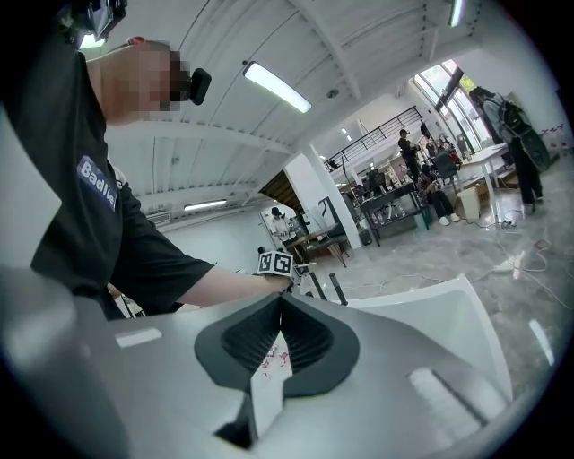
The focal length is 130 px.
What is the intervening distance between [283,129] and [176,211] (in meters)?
3.425

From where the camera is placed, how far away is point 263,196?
17.753 feet

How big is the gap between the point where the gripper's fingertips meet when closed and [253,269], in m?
5.146

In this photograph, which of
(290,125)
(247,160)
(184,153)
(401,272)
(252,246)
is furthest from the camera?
(252,246)

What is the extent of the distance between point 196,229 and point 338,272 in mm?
4217

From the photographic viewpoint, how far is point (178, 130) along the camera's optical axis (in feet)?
4.179

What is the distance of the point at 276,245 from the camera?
5714 mm

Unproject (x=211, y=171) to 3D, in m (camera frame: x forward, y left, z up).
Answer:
(2.714, 1.626, 1.219)

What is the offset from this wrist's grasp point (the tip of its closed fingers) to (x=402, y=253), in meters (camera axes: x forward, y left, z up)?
(1.515, -1.780, -0.358)

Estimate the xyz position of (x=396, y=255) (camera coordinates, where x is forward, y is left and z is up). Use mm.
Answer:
(1666, -1706, -441)

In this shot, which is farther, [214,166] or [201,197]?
[201,197]

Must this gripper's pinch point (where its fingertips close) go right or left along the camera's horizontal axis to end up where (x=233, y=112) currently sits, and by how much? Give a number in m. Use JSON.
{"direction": "left", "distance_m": 0.731}

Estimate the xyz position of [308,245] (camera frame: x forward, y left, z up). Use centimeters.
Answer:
(381.8, -72.8, -55.7)

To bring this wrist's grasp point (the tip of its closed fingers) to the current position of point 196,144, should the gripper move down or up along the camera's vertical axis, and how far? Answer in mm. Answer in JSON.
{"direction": "up", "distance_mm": 1396}

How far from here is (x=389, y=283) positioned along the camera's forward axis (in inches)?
49.43

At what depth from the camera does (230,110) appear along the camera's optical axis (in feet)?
5.039

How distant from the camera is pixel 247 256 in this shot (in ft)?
15.892

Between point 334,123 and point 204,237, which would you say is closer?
point 334,123

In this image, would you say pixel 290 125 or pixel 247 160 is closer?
pixel 290 125

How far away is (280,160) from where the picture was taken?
135.97 inches

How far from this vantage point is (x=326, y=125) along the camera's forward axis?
2.508 meters

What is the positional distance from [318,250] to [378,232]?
5.149 feet

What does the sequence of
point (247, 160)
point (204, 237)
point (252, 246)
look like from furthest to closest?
point (252, 246) → point (204, 237) → point (247, 160)

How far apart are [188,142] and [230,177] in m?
1.664

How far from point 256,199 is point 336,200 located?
11.040 feet

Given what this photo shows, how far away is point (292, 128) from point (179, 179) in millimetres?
2636

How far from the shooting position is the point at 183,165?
206.1 cm
